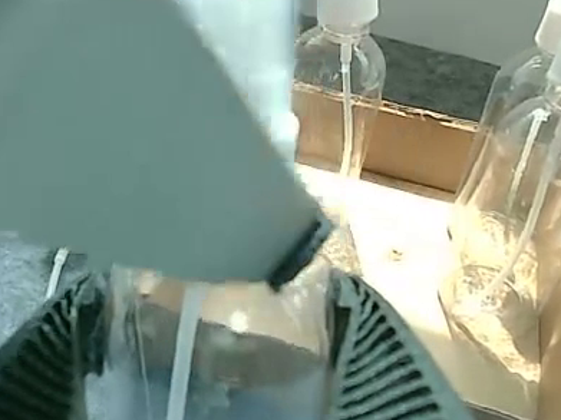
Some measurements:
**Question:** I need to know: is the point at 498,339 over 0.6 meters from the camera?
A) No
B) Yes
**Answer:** A) No

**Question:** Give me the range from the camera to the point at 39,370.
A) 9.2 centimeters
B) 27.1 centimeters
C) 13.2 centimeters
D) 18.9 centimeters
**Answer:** A) 9.2 centimeters

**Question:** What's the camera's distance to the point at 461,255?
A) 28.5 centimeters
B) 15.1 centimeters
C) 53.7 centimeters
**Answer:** A) 28.5 centimeters

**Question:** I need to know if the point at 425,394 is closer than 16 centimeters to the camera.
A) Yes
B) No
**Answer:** A) Yes

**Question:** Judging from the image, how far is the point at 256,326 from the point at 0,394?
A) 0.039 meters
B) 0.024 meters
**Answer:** A) 0.039 meters

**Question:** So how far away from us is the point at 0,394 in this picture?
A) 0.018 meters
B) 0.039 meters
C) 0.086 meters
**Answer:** C) 0.086 meters

